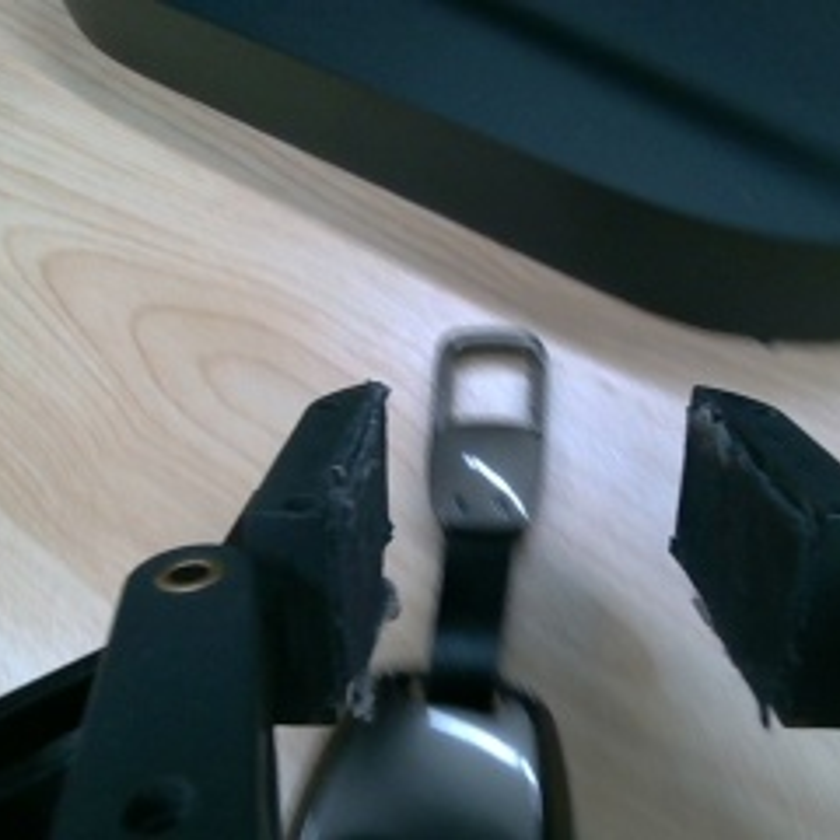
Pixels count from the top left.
(1) Any idea how wide the metal clip near column 484, row 449 is in cm?
Solution: 2.1 cm
(2) Let me know the depth of the metal clip near column 484, row 449. Measure in cm.
Solution: 13.8 cm
